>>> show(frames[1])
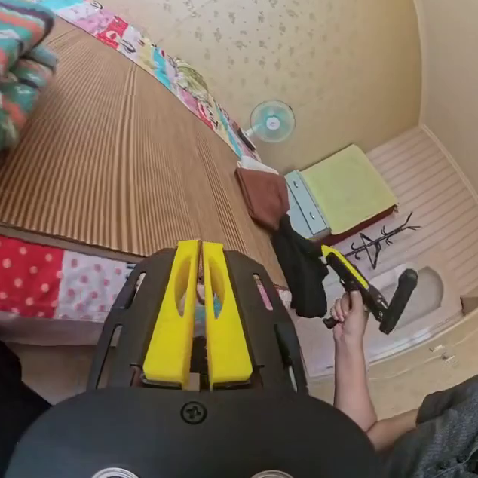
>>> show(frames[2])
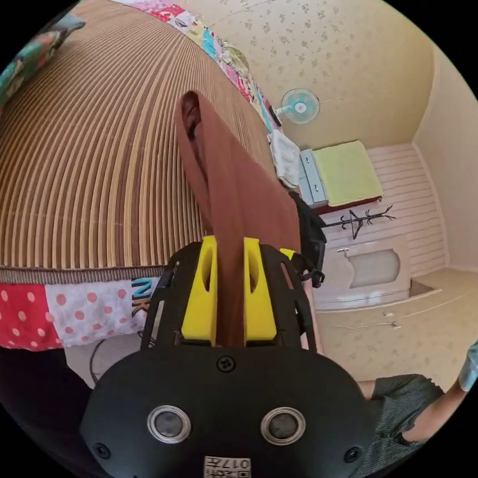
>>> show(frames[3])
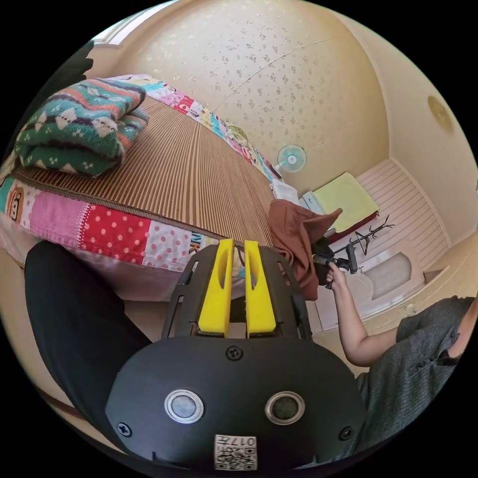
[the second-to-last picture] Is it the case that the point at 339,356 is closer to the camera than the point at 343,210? yes
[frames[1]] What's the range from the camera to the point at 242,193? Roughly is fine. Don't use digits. one hundred two centimetres
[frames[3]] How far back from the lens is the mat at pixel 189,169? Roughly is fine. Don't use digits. forty-two centimetres
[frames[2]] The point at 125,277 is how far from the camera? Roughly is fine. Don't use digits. fifteen centimetres
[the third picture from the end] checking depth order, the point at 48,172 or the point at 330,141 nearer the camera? the point at 48,172
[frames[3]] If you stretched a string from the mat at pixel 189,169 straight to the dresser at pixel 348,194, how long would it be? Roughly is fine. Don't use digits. two hundred ninety-nine centimetres
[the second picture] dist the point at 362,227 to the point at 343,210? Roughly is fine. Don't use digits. forty-six centimetres
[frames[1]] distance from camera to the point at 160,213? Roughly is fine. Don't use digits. forty-one centimetres
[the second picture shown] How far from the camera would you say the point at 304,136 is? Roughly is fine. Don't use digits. two hundred ten centimetres
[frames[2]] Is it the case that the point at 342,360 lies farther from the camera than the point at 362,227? no
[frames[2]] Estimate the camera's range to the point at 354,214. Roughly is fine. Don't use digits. two hundred twenty-five centimetres
